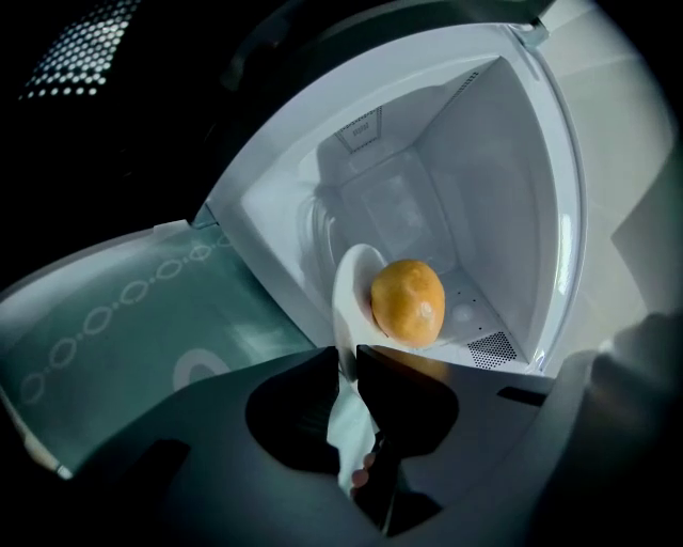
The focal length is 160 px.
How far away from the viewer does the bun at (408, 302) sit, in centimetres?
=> 12.0 centimetres
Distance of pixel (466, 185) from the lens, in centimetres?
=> 17.3 centimetres
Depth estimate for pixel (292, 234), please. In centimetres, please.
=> 12.3 centimetres
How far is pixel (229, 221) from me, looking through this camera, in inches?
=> 3.7 inches
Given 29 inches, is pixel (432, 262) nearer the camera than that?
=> yes
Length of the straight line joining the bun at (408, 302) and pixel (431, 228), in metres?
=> 0.249 metres
